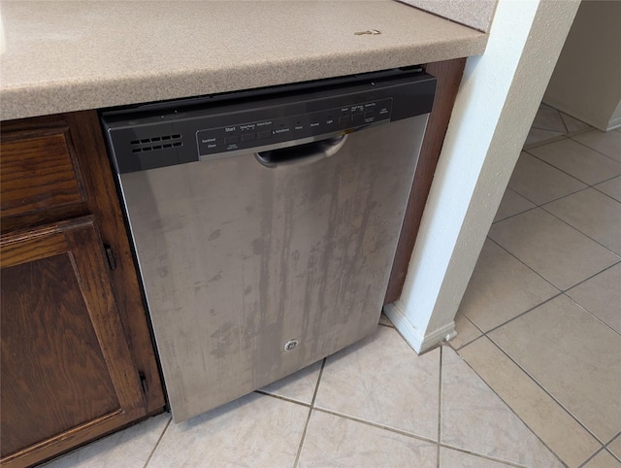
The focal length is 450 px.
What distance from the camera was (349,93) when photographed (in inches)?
31.7

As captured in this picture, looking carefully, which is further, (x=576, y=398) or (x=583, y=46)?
(x=583, y=46)

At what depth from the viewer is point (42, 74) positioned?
60 cm

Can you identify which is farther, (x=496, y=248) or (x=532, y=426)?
(x=496, y=248)

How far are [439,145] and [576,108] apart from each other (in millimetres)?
2361

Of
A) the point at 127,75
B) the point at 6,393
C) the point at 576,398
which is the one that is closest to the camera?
the point at 127,75

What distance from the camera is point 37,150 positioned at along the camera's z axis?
0.63 metres

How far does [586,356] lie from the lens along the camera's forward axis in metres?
1.46

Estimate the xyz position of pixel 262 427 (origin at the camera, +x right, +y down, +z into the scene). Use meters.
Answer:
(-0.13, 0.52, 1.21)

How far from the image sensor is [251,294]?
97 centimetres

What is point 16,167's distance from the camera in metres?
0.63

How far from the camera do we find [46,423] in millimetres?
923

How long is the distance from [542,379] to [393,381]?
1.54ft

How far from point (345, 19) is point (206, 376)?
859 mm

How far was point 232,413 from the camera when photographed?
48.6 inches

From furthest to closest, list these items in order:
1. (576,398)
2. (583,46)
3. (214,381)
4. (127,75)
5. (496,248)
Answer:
(583,46) → (496,248) → (576,398) → (214,381) → (127,75)

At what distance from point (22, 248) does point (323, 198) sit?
1.73 ft

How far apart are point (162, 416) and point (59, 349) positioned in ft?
1.54

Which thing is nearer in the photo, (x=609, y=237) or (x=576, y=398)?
(x=576, y=398)

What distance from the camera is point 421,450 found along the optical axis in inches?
46.5

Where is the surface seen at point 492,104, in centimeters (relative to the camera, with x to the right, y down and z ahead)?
(39, -28, 96)

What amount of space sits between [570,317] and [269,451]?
44.9 inches

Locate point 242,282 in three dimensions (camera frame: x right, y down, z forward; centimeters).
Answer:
(-14, 10, 93)
